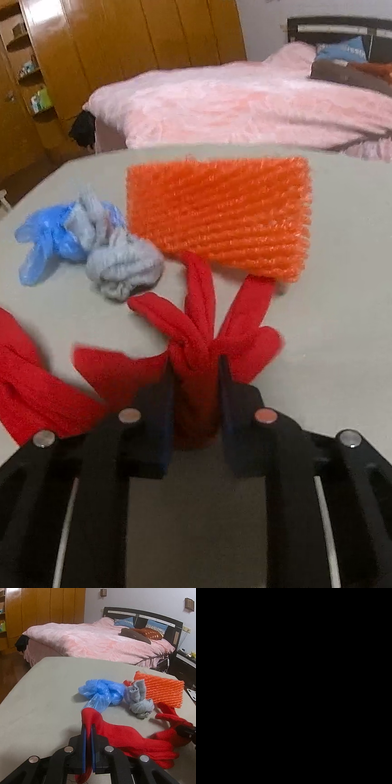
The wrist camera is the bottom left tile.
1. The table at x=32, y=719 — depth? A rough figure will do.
0.18 m
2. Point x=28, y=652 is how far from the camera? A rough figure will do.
1.24 m
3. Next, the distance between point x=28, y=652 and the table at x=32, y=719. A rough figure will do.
1.41 m
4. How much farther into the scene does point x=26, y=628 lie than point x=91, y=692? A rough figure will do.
1.89 m
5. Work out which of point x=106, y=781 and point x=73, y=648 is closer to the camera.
point x=106, y=781
